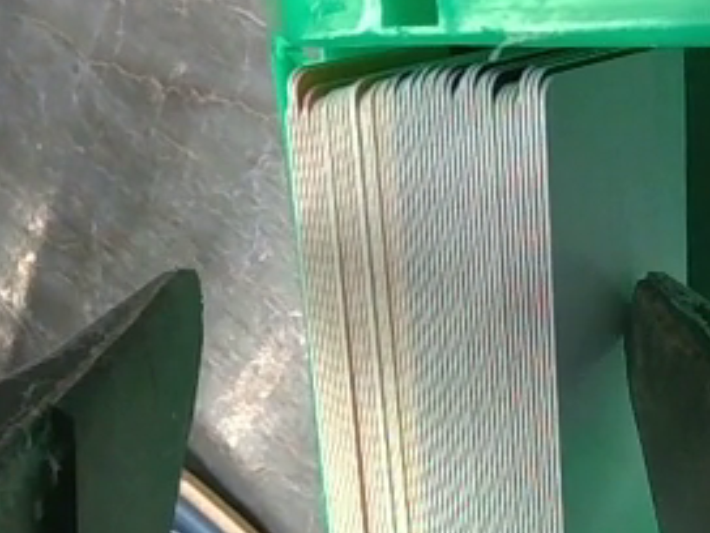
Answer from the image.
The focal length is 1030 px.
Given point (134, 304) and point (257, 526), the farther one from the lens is point (257, 526).
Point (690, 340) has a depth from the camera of 11.2 cm.
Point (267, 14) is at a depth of 21.6 cm.
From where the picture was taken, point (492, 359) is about 13.5 cm away.
